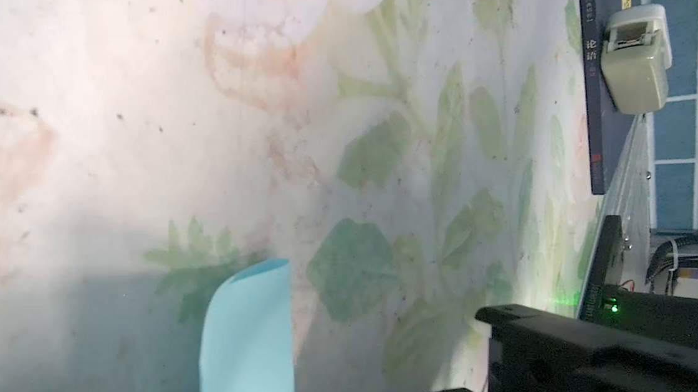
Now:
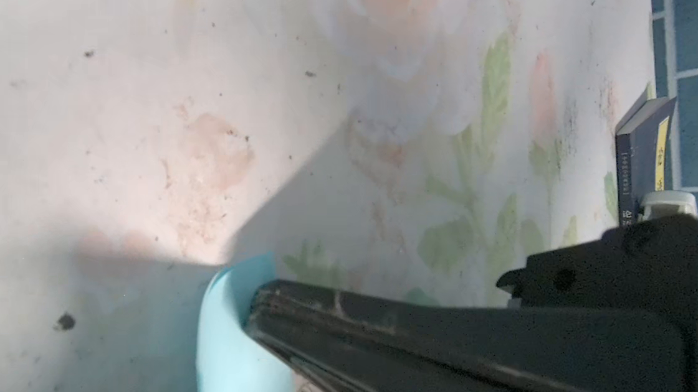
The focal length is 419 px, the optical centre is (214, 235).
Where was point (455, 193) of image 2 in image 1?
[380, 86]
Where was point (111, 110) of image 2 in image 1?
out of view
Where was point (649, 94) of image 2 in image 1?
out of view
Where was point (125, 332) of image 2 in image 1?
out of view
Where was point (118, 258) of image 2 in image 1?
out of view
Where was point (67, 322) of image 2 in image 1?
out of view
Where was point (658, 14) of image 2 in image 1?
out of view
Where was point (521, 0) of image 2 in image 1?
out of view
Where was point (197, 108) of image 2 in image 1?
out of view
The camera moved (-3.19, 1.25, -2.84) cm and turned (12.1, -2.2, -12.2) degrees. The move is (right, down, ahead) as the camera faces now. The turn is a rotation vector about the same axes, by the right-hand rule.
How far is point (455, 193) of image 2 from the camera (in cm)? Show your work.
Match in image 1: (380, 86)
Lens distortion: small, but non-square pixels can throw off triangulation
Depth by eye ~ 16.7 cm
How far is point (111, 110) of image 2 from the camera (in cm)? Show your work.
Match in image 1: out of view, so can't triangulate
Depth by eye ~ 8.2 cm
